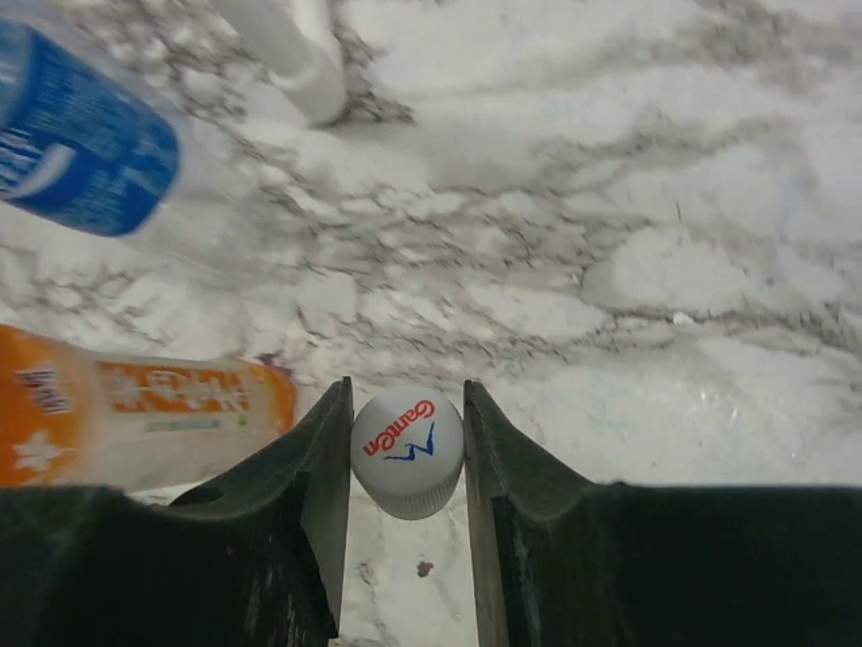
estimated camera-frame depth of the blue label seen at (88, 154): 205 millimeters
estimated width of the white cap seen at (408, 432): 28 millimeters
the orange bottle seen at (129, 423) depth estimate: 188 millimeters
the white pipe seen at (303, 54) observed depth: 282 millimeters
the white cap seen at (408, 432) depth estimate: 132 millimeters
